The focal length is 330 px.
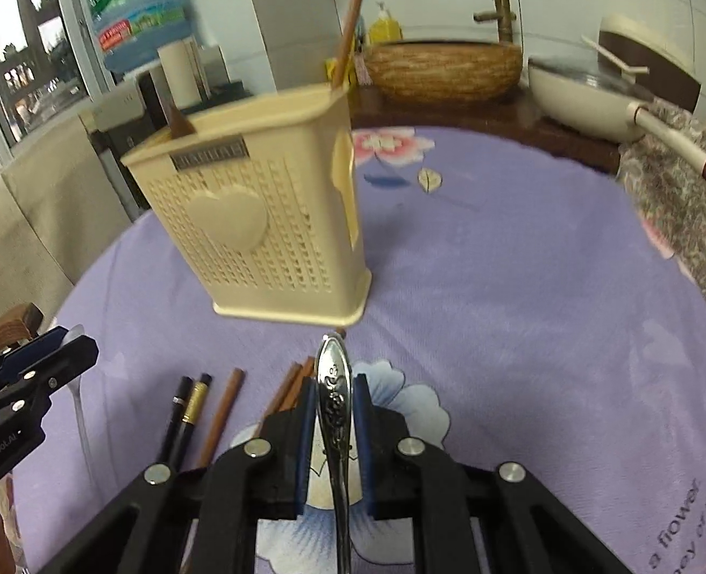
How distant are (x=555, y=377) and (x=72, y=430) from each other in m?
0.39

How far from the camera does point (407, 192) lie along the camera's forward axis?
14.11 inches

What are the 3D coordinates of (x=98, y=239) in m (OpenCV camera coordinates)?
(-0.796, -0.162, 0.806)

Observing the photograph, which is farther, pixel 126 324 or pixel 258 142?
pixel 126 324

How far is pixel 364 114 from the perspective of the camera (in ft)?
2.07

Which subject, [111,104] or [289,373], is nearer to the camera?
[289,373]

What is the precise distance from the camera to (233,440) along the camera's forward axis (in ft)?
0.61

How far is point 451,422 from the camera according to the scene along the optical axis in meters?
0.17

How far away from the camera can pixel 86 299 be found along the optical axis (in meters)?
0.32

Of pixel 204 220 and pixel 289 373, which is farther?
pixel 289 373

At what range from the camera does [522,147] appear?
0.40 m

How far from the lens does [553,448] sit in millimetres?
143

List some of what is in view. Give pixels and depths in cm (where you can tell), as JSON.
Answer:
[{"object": "patterned metal spoon", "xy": [334, 405], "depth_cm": 11.5}, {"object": "pan", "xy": [584, 93]}, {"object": "basket bowl", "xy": [444, 69], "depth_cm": 51.6}]

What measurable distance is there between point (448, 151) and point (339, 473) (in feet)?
1.42

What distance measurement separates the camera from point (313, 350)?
0.23 meters

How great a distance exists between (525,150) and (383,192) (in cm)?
23.0

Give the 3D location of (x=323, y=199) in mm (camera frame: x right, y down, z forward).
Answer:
(-15, -45, 166)
